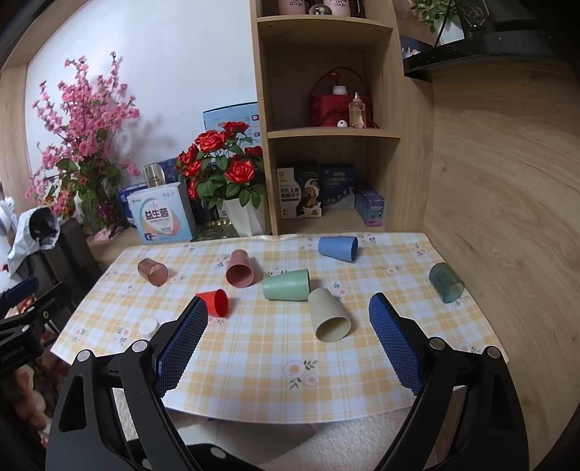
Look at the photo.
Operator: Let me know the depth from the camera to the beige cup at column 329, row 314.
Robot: 386 mm.
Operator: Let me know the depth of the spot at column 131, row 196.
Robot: 769 mm.
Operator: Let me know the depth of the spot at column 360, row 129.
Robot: 612 mm.
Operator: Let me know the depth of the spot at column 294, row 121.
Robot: 859 mm.
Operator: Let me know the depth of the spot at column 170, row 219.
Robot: 823 mm.
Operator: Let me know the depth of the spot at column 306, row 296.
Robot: 482 mm.
